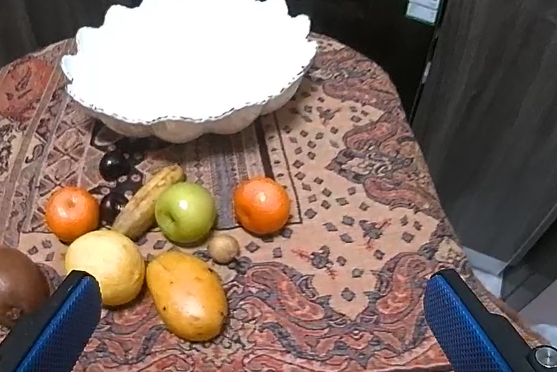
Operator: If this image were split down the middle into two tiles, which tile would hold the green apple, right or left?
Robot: Left.
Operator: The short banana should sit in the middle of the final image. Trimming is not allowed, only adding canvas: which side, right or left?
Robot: Left.
